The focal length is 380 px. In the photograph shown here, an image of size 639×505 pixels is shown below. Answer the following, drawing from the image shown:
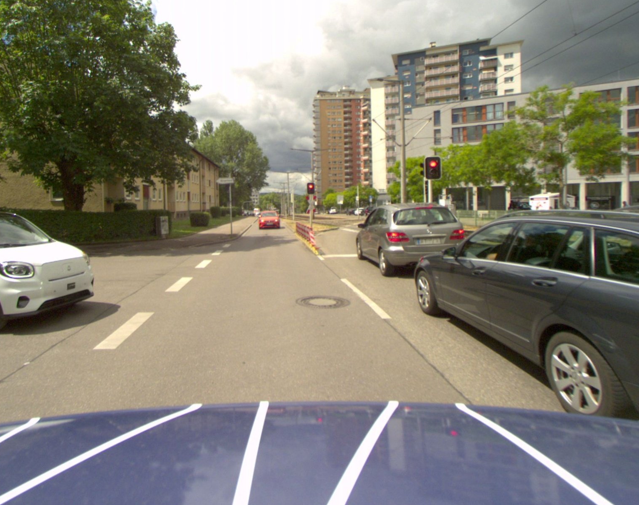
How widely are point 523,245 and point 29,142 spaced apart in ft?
48.0

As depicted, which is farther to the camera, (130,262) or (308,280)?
(130,262)

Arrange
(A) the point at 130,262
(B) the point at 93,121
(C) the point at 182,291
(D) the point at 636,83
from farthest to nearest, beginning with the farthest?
1. (D) the point at 636,83
2. (B) the point at 93,121
3. (A) the point at 130,262
4. (C) the point at 182,291

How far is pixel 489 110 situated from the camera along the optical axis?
5595cm

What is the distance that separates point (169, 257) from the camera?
12.8 meters

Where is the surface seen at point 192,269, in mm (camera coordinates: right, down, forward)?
(-3601, 486, 10268)

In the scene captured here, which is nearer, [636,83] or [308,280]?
[308,280]

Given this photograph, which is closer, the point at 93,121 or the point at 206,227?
the point at 93,121

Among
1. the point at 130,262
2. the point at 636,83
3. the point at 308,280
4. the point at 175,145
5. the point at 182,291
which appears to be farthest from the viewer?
the point at 636,83

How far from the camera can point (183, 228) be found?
2760 centimetres

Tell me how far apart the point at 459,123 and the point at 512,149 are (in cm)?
3383

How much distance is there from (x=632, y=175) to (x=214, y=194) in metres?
59.7

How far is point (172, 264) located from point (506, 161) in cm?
2325

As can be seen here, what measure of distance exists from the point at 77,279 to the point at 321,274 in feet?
18.5

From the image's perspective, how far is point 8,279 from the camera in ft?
14.0

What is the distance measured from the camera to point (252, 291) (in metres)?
7.87

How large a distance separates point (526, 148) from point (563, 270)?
91.1 ft

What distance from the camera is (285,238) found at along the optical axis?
2000 centimetres

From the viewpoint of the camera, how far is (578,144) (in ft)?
80.0

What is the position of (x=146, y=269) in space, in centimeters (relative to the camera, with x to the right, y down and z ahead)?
(-488, 48, 1011)

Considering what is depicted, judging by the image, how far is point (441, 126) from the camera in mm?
58050

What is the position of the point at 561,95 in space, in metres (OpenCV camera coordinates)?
(14.81, -9.96, 25.55)

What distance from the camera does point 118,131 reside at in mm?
13944
